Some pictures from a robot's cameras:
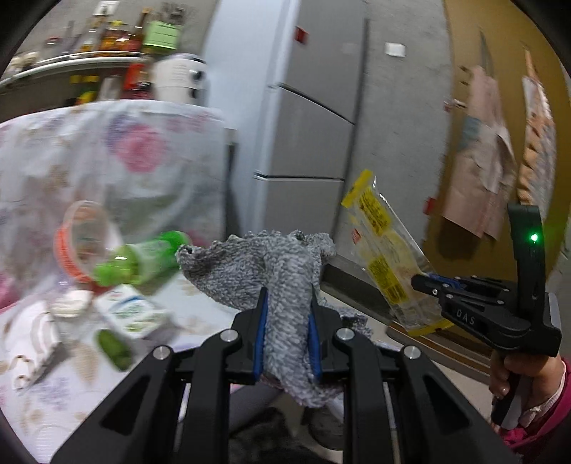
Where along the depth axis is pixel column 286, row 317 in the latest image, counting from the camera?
About 9.0 cm.

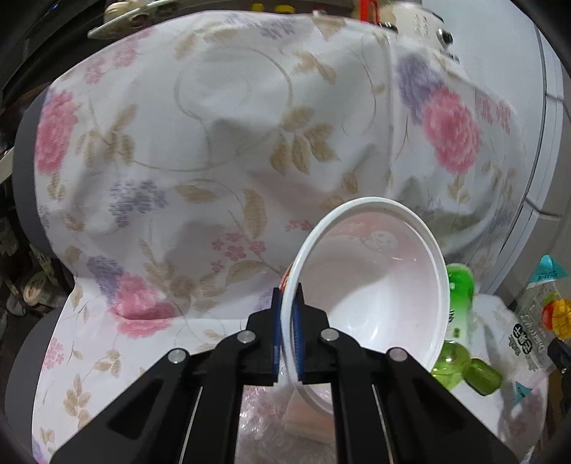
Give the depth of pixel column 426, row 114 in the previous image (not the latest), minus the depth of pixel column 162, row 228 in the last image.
52.4 cm.

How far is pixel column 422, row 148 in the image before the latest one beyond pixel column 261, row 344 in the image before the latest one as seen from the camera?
About 69.4 cm.

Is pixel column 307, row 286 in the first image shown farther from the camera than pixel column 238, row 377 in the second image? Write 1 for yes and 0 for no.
1

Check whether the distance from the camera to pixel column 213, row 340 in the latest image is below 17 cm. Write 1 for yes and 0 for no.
0

